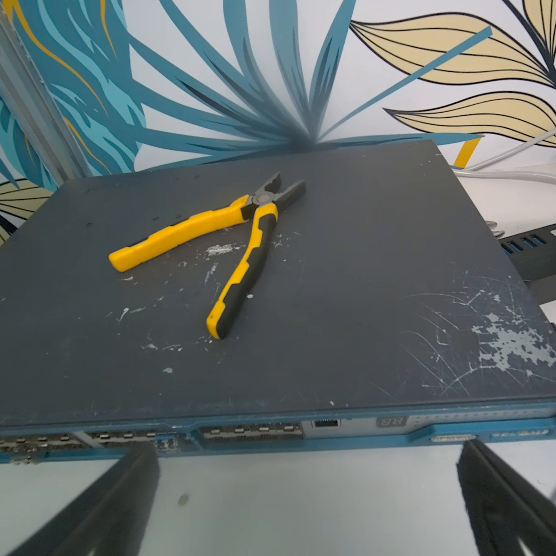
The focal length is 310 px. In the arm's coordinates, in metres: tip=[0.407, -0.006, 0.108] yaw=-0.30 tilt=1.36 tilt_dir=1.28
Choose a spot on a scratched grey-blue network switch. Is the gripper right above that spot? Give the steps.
Scratched grey-blue network switch: pixel (248, 298)
Where the gripper would land: (322, 543)
Offset right in the picture: about -0.044 m
Offset up in the picture: about 0.119 m
Picture right, in the arm's axes = (cos(yaw), sin(yaw)) = (cos(-0.30), sin(-0.30)) = (0.955, -0.296)
Picture up, in the arm's axes = (-sin(yaw), cos(yaw)) = (0.296, 0.955)
Move = offset right * picture right + offset up * picture up = -0.044 * (0.955, -0.296) + 0.119 * (0.296, 0.955) = (-0.007, 0.127) m
New position = tip + move = (0.407, -0.006) + (-0.007, 0.127) = (0.400, 0.121) m
Distance to move = sqrt((-0.007)^2 + 0.127^2) = 0.127 m
Lined up (within 0.02 m)? 0.127 >= 0.02, so no
